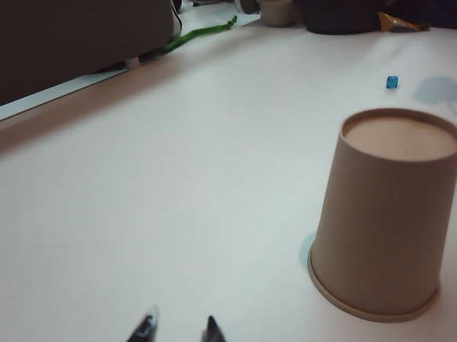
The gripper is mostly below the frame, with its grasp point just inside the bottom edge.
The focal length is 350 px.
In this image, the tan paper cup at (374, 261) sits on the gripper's right.
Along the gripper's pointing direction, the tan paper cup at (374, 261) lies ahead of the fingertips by 0.072 m.
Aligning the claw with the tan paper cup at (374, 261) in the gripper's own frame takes 0.087 m to the right and 0.037 m down.
